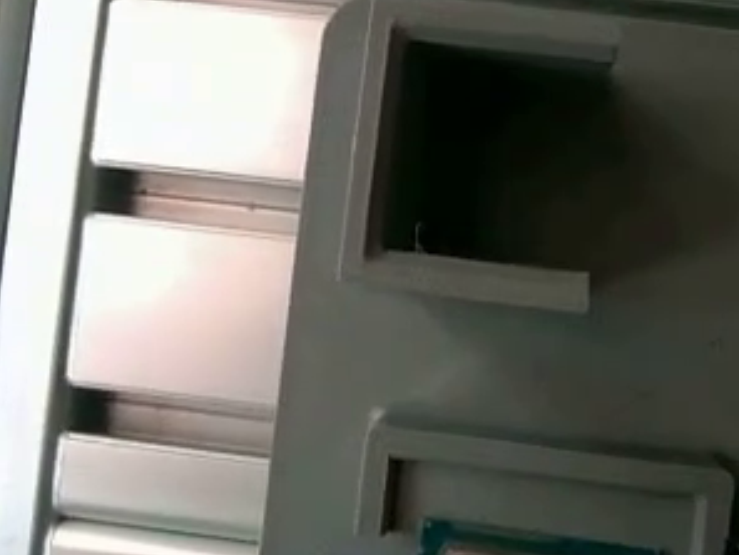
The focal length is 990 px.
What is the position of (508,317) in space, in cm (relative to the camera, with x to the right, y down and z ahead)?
(2.4, 0.7, 16.6)

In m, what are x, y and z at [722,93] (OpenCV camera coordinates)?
(0.059, -0.031, 0.159)

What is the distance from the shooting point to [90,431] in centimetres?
18.9

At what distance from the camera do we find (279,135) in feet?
0.581

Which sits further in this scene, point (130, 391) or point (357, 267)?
point (130, 391)

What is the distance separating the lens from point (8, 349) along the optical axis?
187 mm

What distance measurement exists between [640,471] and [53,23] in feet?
0.425

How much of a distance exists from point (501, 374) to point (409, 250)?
0.099 ft

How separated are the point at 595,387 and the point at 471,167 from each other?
42 mm

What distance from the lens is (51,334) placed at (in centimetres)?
18.6

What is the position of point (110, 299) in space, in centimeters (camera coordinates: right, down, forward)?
(-4.6, 0.4, 18.4)

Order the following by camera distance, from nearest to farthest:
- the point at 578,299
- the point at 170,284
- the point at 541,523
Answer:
the point at 578,299 < the point at 541,523 < the point at 170,284

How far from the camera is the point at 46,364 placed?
0.186 m

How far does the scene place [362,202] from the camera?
0.431 feet

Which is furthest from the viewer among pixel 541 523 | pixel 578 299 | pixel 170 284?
pixel 170 284

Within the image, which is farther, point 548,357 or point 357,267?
point 548,357

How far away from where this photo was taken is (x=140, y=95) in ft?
0.594

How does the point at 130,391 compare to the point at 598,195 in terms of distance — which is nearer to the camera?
the point at 598,195

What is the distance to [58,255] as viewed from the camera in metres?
0.185

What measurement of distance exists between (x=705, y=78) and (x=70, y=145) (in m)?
0.113

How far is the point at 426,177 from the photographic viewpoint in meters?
0.161

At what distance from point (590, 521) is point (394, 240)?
5.6 cm

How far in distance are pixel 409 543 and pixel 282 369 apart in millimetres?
36
